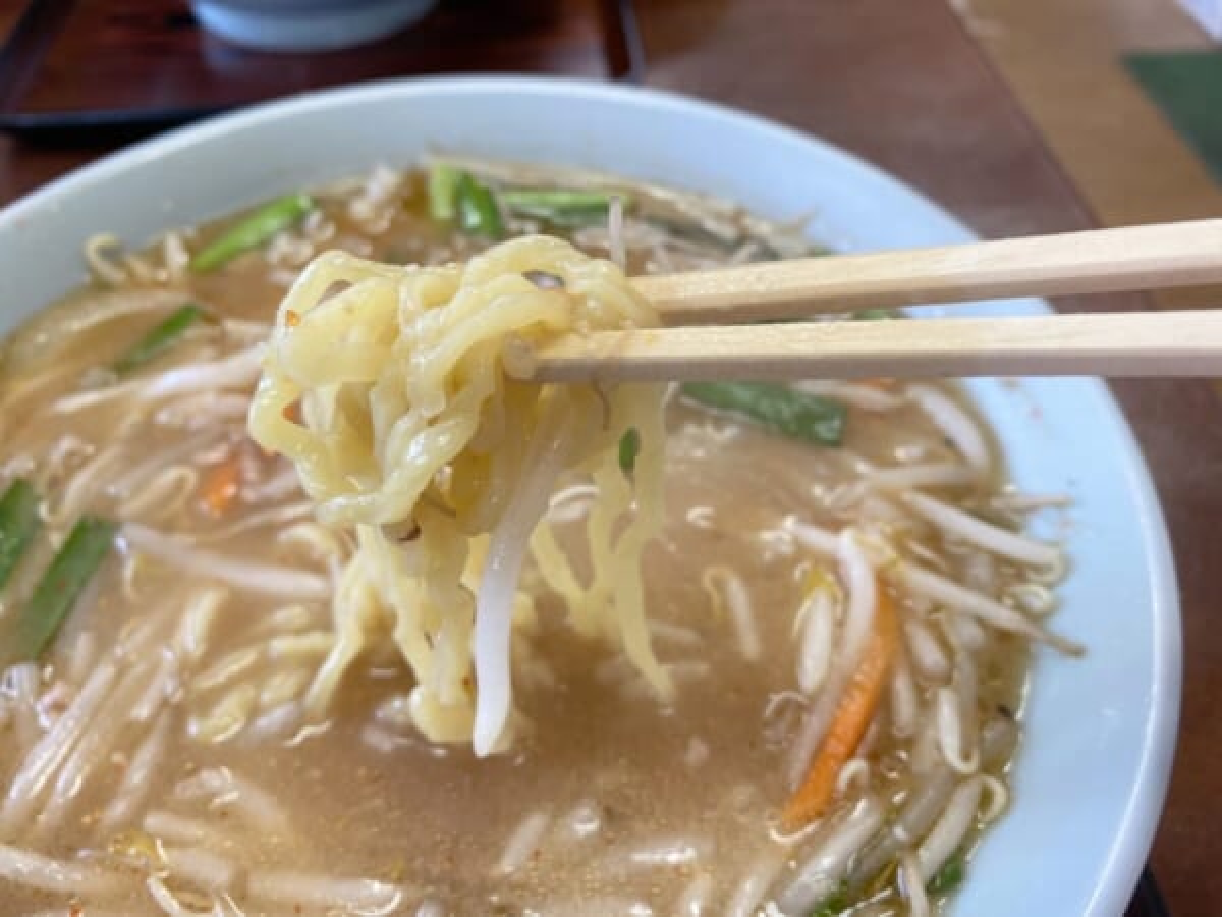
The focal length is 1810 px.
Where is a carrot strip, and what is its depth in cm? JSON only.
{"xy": [848, 720], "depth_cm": 27.5}
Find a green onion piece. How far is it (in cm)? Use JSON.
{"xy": [776, 408], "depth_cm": 32.7}
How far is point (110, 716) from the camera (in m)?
0.279
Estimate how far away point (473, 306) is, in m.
0.234
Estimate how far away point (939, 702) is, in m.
0.277
